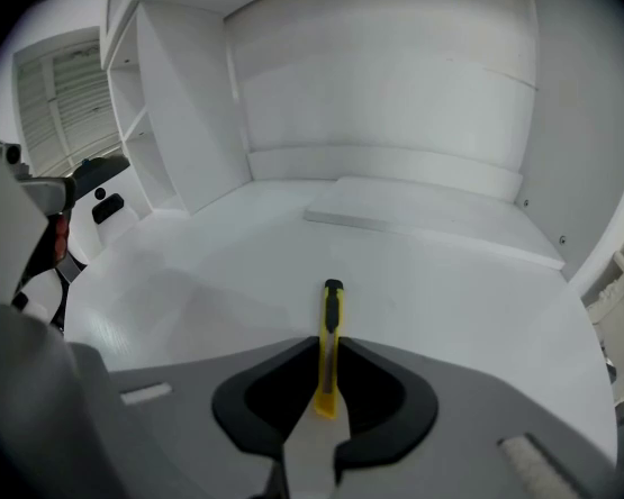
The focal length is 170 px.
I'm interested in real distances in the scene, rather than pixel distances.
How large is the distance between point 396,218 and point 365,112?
256mm

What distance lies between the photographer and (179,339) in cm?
12.9

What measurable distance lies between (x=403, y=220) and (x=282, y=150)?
0.35m

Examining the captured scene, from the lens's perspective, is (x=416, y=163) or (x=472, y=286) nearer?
(x=472, y=286)

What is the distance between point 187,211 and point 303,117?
346mm

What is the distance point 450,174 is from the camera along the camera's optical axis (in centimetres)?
27.0

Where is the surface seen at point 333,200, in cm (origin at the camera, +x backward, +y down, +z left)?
(-27.5, -8.2, -3.5)

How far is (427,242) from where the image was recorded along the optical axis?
0.19 metres

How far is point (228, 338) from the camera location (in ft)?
0.42

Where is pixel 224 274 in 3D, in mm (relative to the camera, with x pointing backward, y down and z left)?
(-190, 29, 104)

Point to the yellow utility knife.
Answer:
[331,305]

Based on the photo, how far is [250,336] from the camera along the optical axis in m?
0.13

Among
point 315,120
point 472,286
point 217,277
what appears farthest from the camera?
point 315,120

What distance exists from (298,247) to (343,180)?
22.5 cm

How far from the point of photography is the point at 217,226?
0.29 m

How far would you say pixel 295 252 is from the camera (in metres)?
0.21

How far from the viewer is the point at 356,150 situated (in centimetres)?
33.4

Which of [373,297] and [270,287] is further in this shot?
[270,287]
